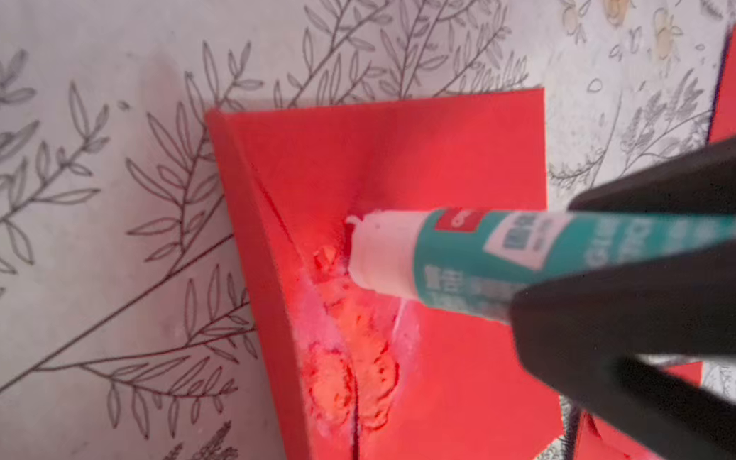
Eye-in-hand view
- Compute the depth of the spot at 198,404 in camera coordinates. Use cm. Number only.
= 8.8
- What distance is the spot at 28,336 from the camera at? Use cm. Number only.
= 7.2
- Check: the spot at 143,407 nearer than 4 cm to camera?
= No
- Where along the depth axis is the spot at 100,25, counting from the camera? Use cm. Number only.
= 7.9
